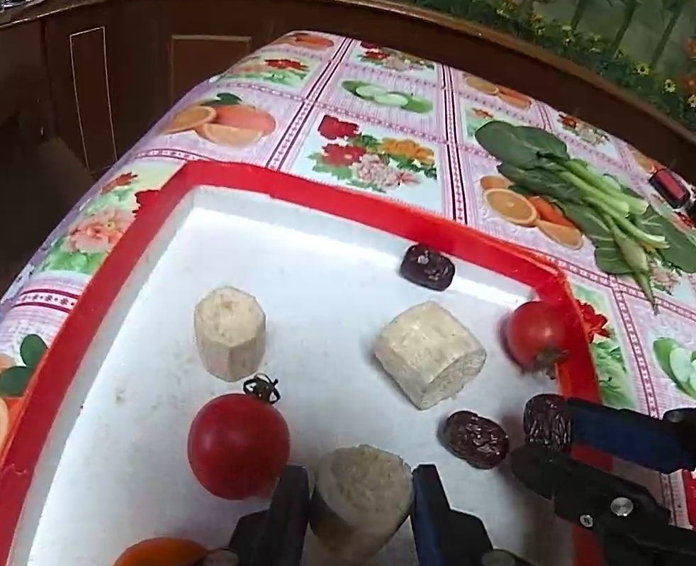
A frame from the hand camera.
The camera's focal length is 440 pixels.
The distance between the lens and the spot at column 685, row 330 is 10.0 inches.
The segment joining the spot at column 644, row 45 and the spot at column 69, row 359 has a length of 59.1 inches.
As for the spot at column 644, row 45 and the spot at column 69, row 359, the farther away is the spot at column 644, row 45.
The spot at column 685, row 330 lies at a distance from the spot at column 219, row 520 of about 12.9 inches.
For the spot at column 219, row 520 versus the spot at column 247, row 171, the deeper object is the spot at column 247, row 171.
The range from the camera to the spot at column 15, row 529 is 3.6 inches.
The direct distance between the spot at column 247, row 171 and the spot at column 15, row 529 works out to 7.0 inches.
